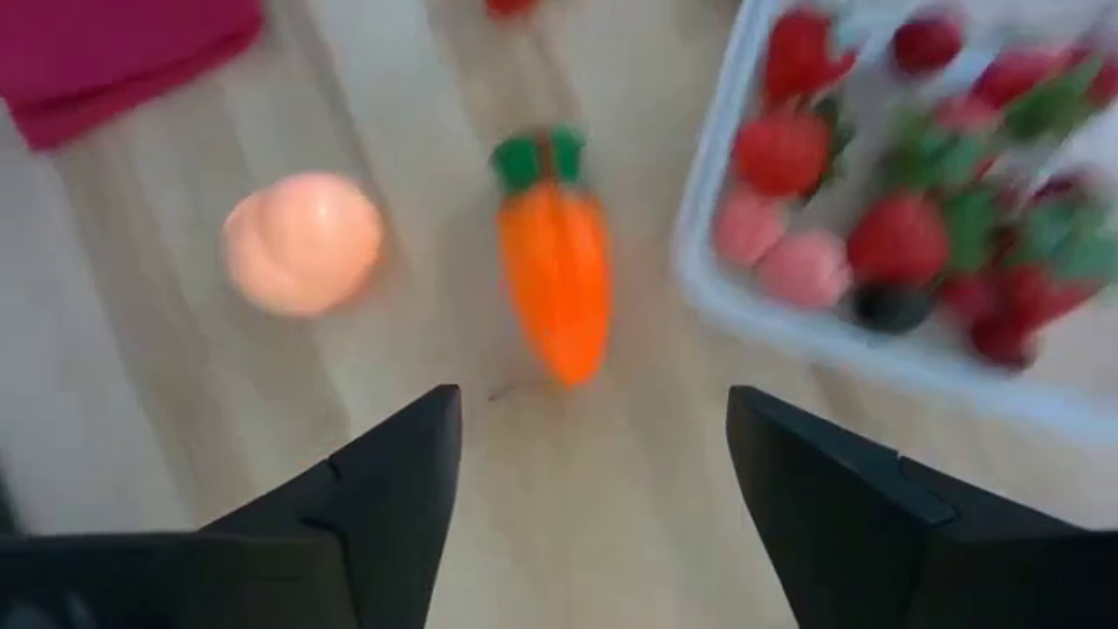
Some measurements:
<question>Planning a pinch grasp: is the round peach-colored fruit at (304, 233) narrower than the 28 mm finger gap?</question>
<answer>No</answer>
